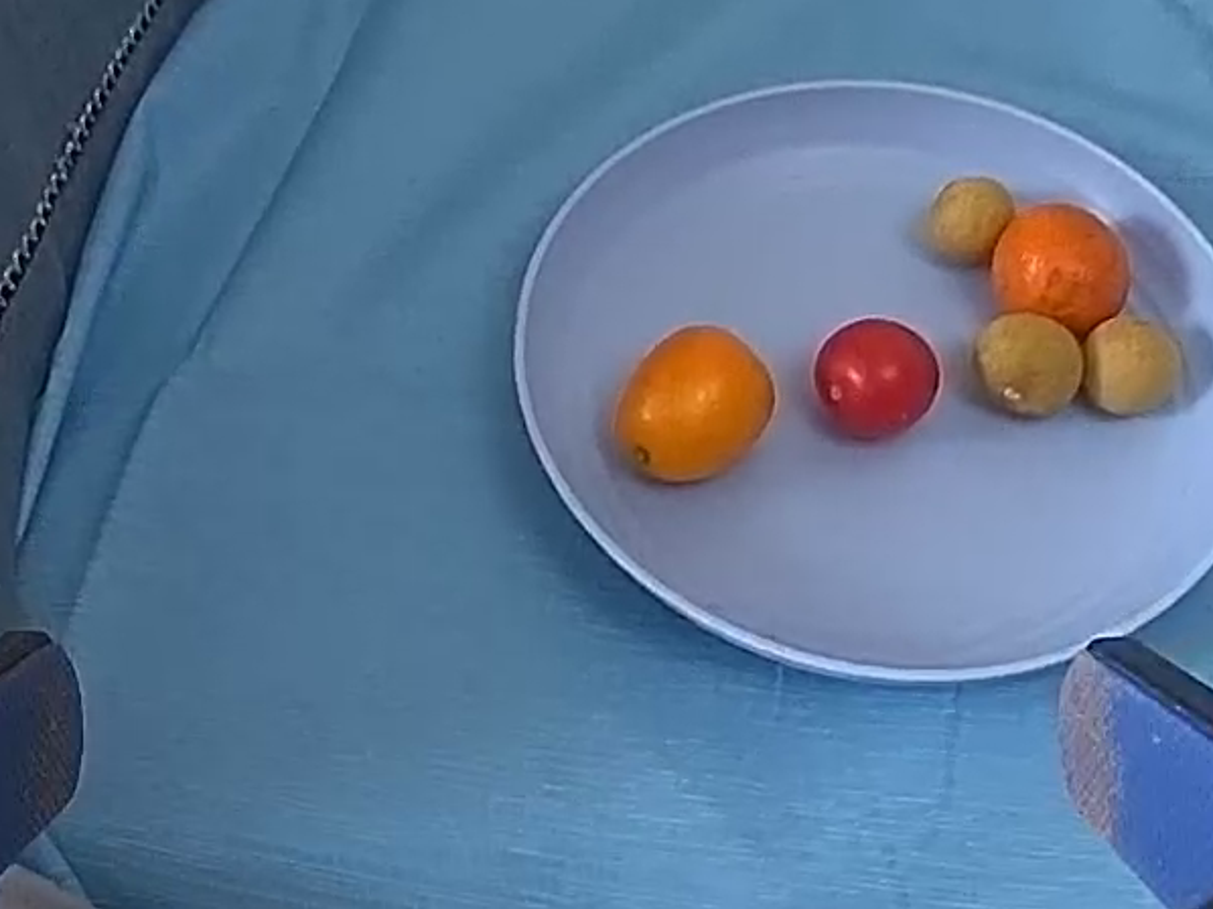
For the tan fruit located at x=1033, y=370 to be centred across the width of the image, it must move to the left.
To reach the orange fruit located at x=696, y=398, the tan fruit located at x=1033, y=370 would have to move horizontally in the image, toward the left.
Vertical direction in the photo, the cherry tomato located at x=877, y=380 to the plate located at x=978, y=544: down.
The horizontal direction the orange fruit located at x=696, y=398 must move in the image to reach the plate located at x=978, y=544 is right.
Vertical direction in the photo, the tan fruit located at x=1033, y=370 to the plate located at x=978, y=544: down.
